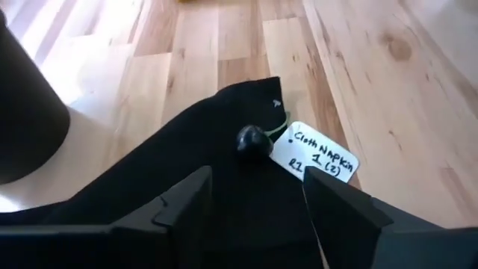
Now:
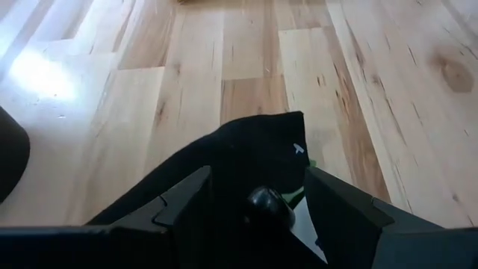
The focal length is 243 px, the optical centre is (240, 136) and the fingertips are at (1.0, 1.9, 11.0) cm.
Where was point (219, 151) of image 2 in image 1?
[216, 108]
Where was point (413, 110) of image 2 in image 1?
[365, 75]
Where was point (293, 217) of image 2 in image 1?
[272, 146]
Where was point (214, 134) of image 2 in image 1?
[213, 97]
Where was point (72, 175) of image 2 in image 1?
[105, 133]
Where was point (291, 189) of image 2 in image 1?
[271, 129]
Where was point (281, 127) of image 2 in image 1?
[263, 89]
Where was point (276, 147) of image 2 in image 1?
[259, 103]
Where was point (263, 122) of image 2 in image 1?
[250, 86]
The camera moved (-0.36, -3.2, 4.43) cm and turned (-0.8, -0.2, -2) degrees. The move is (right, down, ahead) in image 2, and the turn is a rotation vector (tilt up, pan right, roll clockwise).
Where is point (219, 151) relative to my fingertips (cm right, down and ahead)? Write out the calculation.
Match in image 1: (216, 108)
Lens distortion: small
With the camera's turn undone = (216, 108) rotated by (0.8, 0.2, 2) degrees = (218, 104)
Shift in y = 104 − 151 = -47 px
Pixels from centre = 104 − 136 = -32 px
Depth = (focal length × move down − pixels from centre × move ahead) ÷ shift = (243 × (-3.2) − (-32) × 4.43) ÷ (-47) = (-777.6 − (-141.76)) ÷ (-47) = -635.84 ÷ (-47) = 13.5 cm
Right of the camera = (x − centre x) × depth ÷ focal length = (219 − 240) × 13.5 ÷ 243 = -1.2 cm
Down from the camera = (y − centre y) × depth ÷ focal length = (151 − 136) × 13.5 ÷ 243 = 0.8 cm
Offset = (right, down, depth) − fingertips = (-1.2, 0.8, 13.5) − (1.0, 1.9, 11.0) = (-2.2, -1.1, 2.5) cm
Is that point where the fingertips would close? no
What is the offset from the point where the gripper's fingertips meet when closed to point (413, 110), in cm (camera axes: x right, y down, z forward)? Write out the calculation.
Match in image 1: (365, 75)
Lens distortion: small
With the camera's turn undone = (365, 75) rotated by (0.8, 0.2, 2) degrees = (369, 76)
Shift in x = 369 − 413 = -44 px
Pixels from centre = 369 − 240 = 129 px
Depth = (focal length × move right − pixels from centre × move ahead) ÷ shift = (243 × (-0.36) − 129 × 4.43) ÷ (-44) = (-87.48 − 571.47) ÷ (-44) = -658.95 ÷ (-44) = 15.0 cm
Right of the camera = (x − centre x) × depth ÷ focal length = (413 − 240) × 15.0 ÷ 243 = 10.7 cm
Down from the camera = (y − centre y) × depth ÷ focal length = (110 − 136) × 15.0 ÷ 243 = -1.6 cm
Offset = (right, down, depth) − fingertips = (10.7, -1.6, 15.0) − (1.0, 1.9, 11.0) = (9.7, -3.5, 4.0) cm
Is that point where the fingertips would close? no
